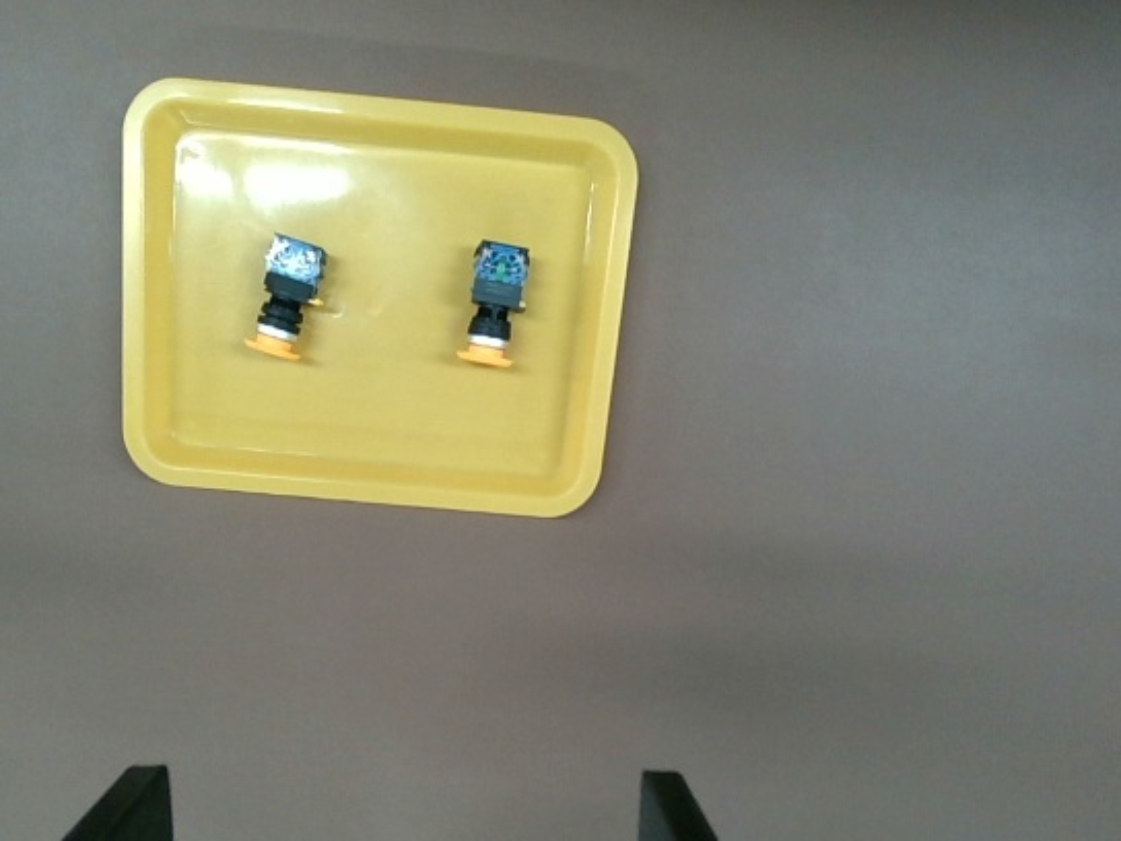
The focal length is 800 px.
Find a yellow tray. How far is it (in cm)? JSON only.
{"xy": [394, 184], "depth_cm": 54.6}
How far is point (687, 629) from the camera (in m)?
0.614
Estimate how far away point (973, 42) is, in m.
0.528
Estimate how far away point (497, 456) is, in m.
0.587
